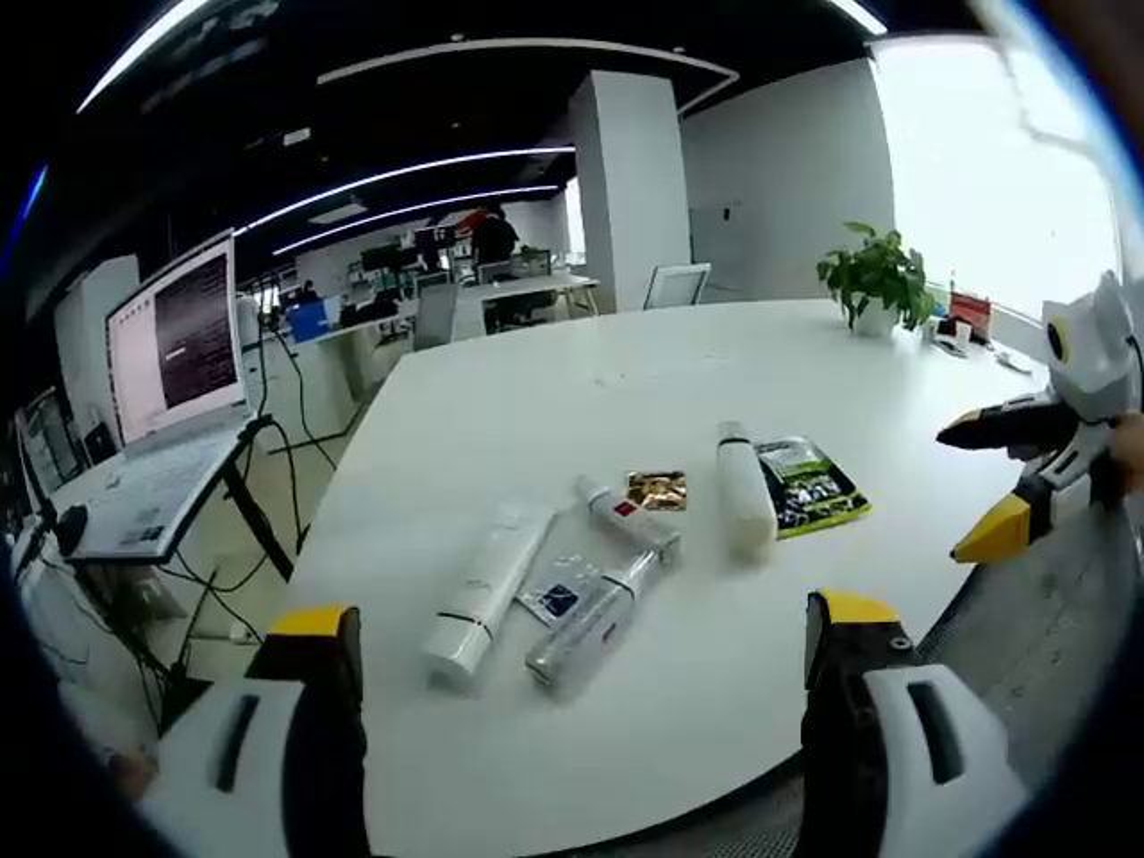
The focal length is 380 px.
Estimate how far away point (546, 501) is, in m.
0.376
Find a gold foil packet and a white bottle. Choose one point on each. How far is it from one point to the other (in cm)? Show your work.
Gold foil packet: at (656, 490), depth ≈ 37.0 cm
White bottle: at (744, 499), depth ≈ 28.4 cm
Gap across the image ≈ 5.7 cm
Depth gap = 37.0 − 28.4 = 8.6 cm
Total distance = √(gap across the image² + depth gap²) = √(5.7² + 8.6²) = 10.3 cm
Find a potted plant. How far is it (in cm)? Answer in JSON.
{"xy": [876, 281], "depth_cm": 72.4}
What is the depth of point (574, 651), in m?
0.198
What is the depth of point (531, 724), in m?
0.173
